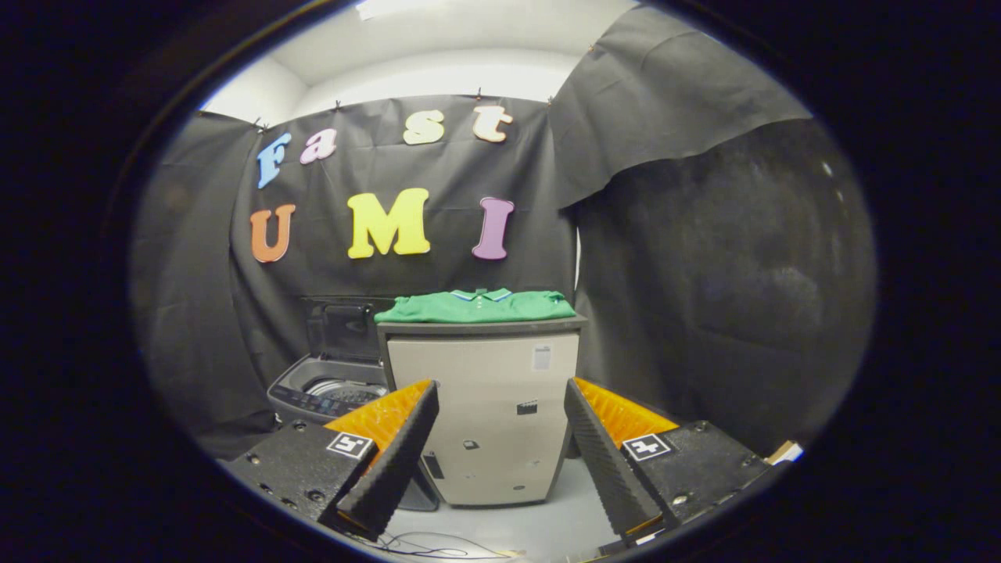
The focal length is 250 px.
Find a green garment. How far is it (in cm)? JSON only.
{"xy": [498, 306], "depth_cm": 53.3}
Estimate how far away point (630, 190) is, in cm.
65.7
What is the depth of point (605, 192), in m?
0.788
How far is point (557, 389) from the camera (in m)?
0.479
